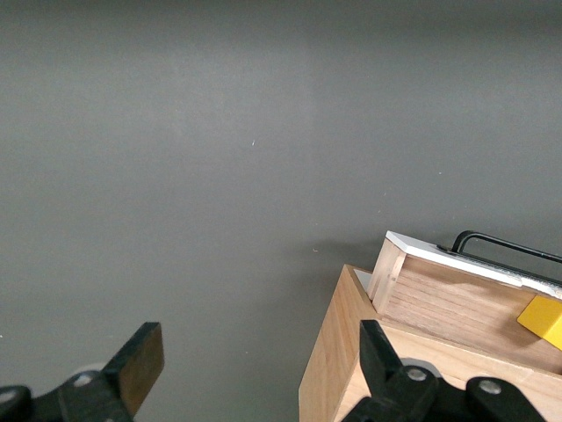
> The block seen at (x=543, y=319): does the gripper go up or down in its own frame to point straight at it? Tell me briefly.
It's down.
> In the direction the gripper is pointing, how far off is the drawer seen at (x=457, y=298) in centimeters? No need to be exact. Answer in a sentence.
Depth-wise, along the approach, the drawer seen at (x=457, y=298) lies in front of the fingers by 28cm.
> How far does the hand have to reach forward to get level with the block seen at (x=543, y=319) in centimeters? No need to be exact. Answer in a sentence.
The forward distance from the fingertips along the approach axis to the block seen at (x=543, y=319) is 26cm.
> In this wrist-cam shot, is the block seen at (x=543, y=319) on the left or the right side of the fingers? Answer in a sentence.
The side of the gripper that the block seen at (x=543, y=319) is on is the right.
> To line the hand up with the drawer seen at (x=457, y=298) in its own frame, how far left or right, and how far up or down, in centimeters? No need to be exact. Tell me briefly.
Move the gripper 24cm to the right and 7cm down.
